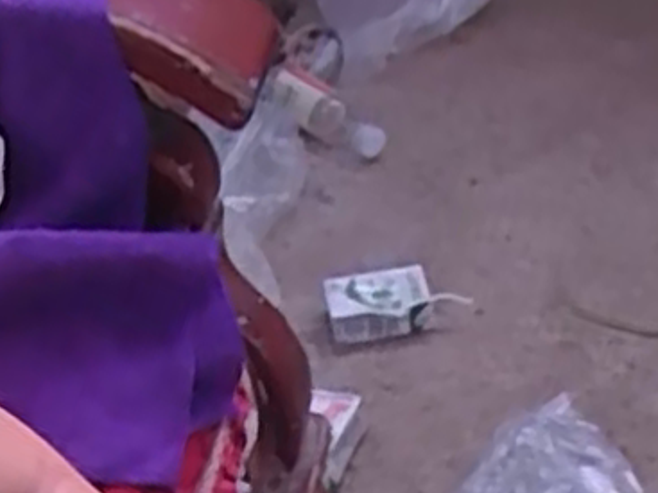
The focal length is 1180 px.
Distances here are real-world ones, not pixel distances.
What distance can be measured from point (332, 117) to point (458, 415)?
1.588 feet

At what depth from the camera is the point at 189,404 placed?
27.49 inches

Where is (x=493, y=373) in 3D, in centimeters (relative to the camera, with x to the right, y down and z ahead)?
(16.9, 13.1, 120.0)

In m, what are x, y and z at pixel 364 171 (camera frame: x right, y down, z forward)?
(0.045, -0.093, 1.462)

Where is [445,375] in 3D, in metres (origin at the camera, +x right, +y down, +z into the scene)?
(0.121, 0.134, 1.211)

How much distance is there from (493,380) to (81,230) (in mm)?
624

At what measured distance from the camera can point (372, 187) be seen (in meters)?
1.433

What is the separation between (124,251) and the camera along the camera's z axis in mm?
684

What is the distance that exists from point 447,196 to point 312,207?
6.31 inches

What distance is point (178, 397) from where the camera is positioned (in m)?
0.699

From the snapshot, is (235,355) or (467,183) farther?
(467,183)

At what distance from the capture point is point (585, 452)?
1069mm

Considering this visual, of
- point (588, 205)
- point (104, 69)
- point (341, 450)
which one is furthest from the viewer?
point (588, 205)

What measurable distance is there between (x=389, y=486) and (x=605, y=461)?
0.200 metres

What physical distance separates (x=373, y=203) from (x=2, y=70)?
76.4 cm

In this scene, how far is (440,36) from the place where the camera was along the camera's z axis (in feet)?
5.188

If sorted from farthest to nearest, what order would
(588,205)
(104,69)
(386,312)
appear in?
1. (588,205)
2. (386,312)
3. (104,69)

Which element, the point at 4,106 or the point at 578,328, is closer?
the point at 4,106

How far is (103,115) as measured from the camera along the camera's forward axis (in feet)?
2.219

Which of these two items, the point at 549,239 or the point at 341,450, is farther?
the point at 549,239

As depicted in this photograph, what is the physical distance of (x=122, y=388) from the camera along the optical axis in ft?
2.321

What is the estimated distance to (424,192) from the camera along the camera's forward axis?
4.634 ft

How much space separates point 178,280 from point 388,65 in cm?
98.1
